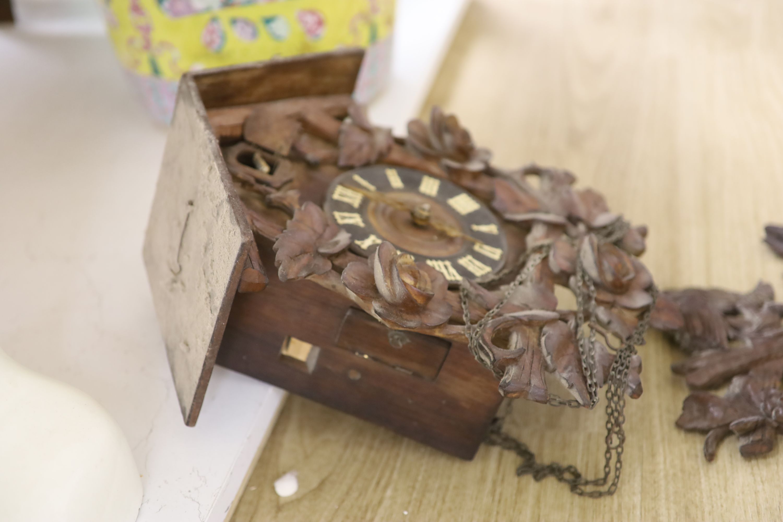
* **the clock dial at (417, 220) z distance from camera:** 63.9 cm
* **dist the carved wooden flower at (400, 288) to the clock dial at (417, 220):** 10.4 cm
